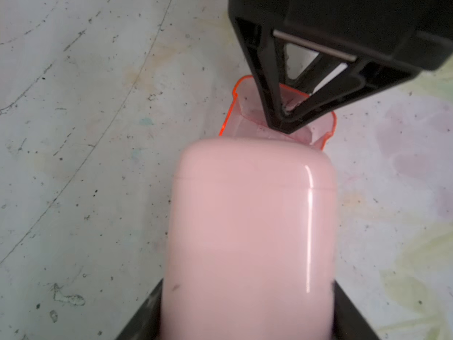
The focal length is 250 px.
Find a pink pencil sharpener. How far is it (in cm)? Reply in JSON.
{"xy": [246, 316], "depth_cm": 6.8}
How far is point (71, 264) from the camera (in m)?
0.150
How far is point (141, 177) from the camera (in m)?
0.157
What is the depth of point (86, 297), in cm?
14.6
